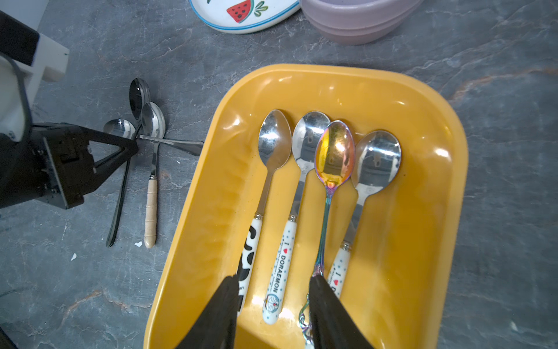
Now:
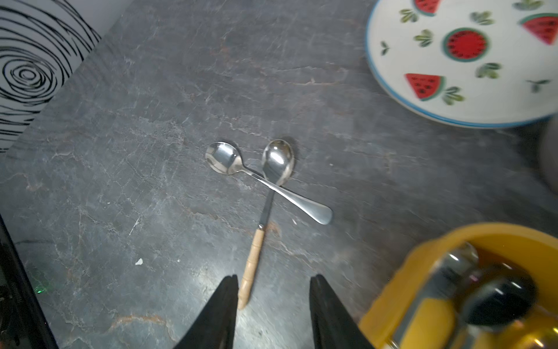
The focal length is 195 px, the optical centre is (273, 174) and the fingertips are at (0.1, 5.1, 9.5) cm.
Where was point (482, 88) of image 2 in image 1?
out of view
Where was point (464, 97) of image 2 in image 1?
[267, 6]
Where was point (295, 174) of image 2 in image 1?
[171, 126]
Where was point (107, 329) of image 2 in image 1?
[61, 322]
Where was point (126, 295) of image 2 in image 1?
[69, 288]
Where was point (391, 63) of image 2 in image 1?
[215, 6]
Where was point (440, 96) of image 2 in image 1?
[252, 12]
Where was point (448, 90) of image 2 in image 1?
[257, 6]
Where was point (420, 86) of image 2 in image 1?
[238, 13]
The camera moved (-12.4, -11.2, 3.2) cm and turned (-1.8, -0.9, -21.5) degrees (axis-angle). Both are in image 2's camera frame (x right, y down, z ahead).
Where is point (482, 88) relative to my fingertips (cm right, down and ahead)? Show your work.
Match in image 1: out of view, so can't triangulate
Depth: about 19.4 cm
Right of the camera: about 20.9 cm
Down from the camera: about -7.9 cm
Offset = (right, down, depth) - fingertips = (20.9, -7.9, 19.4) - (0.1, 5.1, 9.5) = (20.8, -13.0, 9.9) cm
Between the fingers? no
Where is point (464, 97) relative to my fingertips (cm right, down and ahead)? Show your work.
Match in image 1: (267, 6)
Lens distortion: small
With the camera's turn undone = (267, 6) rotated by (1.8, 0.9, 21.5) degrees = (335, 5)
Shift in x = 335 - 464 = -129 px
Pixels from centre = 335 - 273 = 62 px
Depth = (focal length * move right - pixels from centre * move ahead) / shift = (195 * (-12.4) - 62 * 3.2) / (-129) = (-2418 - 198.4) / (-129) = -2616.4 / (-129) = 20.3 cm
Right of the camera: about 20.0 cm
Down from the camera: about -7.4 cm
Offset = (right, down, depth) - fingertips = (20.0, -7.4, 20.3) - (0.1, 5.1, 9.5) = (19.9, -12.5, 10.8) cm
Between the fingers? no
